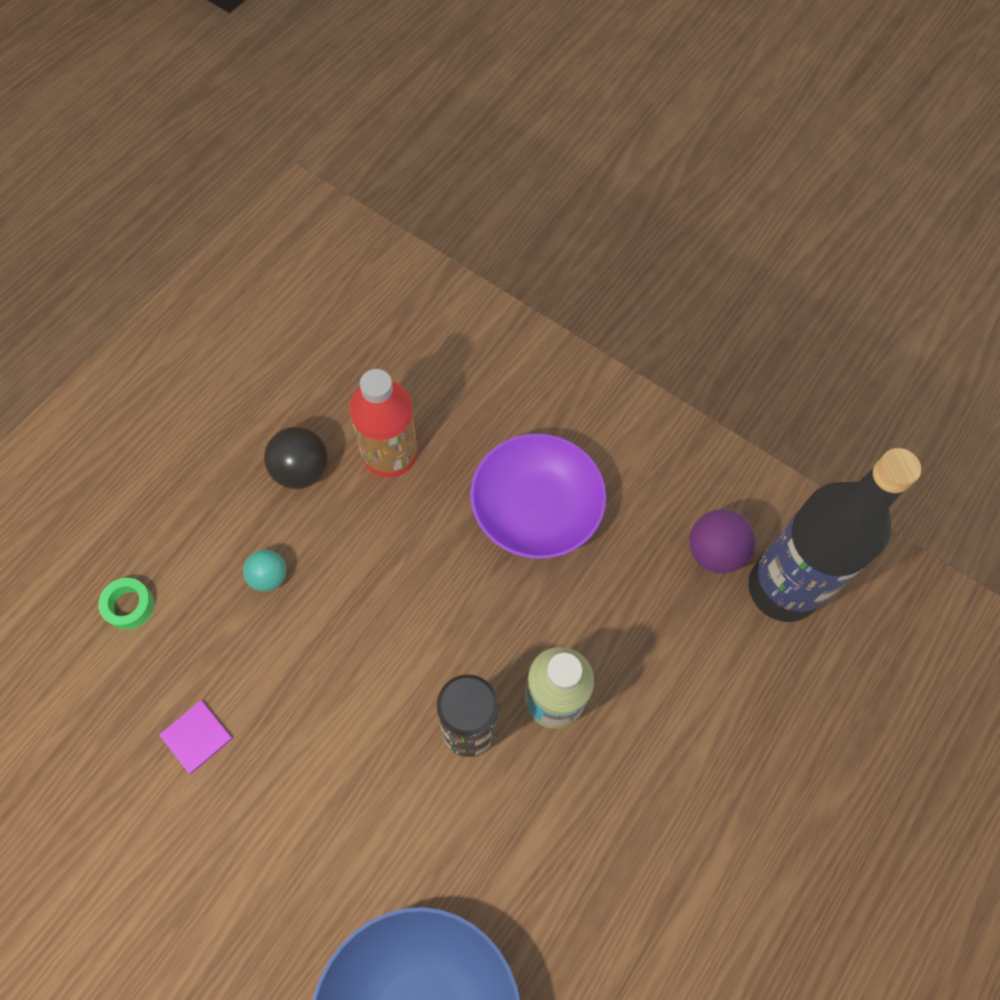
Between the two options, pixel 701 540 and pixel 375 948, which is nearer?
pixel 375 948

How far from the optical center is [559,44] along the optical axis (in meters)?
2.268

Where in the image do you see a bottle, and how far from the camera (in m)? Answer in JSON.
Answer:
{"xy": [384, 425], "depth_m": 0.936}

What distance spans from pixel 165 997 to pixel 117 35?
2.180 m

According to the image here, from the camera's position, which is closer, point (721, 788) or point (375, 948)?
point (375, 948)

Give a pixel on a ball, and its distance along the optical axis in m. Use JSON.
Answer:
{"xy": [296, 458], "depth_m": 0.976}

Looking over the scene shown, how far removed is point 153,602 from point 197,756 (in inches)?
6.62

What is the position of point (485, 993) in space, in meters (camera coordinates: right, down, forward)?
(-0.013, 0.432, 0.830)

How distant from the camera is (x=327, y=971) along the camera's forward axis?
0.801m

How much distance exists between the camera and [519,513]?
1020 millimetres

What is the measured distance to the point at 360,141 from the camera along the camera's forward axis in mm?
2139

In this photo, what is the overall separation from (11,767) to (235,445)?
389 mm

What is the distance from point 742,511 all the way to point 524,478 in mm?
239

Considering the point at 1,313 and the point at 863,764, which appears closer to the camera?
the point at 863,764

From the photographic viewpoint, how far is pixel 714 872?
0.887m

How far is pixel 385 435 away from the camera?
94.6 centimetres

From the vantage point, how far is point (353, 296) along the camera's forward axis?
1.130 metres

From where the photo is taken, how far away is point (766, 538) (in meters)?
1.019

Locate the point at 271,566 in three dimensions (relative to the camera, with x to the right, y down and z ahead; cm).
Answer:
(-23.0, 6.7, 95.4)
